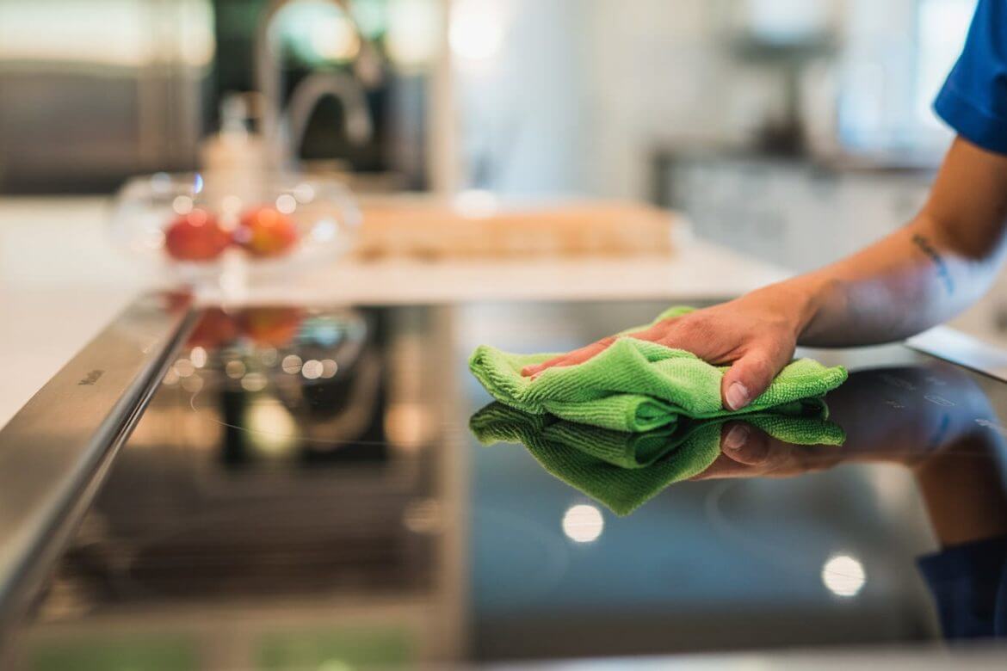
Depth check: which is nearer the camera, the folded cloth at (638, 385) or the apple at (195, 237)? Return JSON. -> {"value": "folded cloth"}
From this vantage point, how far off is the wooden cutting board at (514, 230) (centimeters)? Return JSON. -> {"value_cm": 216}
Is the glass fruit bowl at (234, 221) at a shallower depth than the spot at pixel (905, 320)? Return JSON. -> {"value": false}
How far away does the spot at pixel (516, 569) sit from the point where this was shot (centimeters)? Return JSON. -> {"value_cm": 94}
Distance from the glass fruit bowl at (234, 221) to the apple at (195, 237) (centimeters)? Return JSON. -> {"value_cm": 5}
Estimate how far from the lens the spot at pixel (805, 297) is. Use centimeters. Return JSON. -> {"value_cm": 130}
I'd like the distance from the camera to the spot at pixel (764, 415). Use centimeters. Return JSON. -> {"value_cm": 118}
